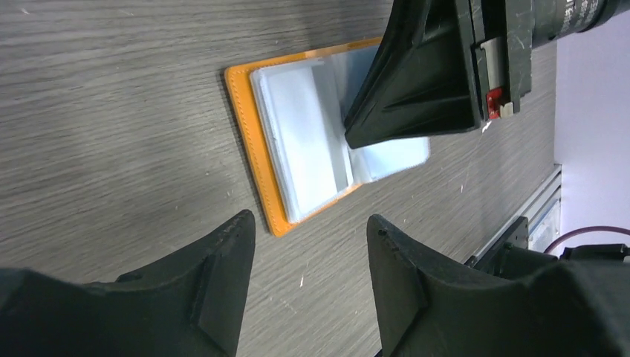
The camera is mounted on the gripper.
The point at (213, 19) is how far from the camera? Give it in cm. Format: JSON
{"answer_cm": 16.7}
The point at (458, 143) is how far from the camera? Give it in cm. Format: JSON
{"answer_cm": 35.2}
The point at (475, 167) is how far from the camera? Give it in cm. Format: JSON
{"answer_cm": 38.3}
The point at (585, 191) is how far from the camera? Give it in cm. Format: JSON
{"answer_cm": 61.0}
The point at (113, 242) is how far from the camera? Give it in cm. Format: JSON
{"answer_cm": 14.8}
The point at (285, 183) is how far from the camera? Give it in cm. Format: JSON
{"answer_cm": 19.2}
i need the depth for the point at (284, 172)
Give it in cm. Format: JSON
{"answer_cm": 19.1}
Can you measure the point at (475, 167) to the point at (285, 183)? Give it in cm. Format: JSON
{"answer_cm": 28.4}
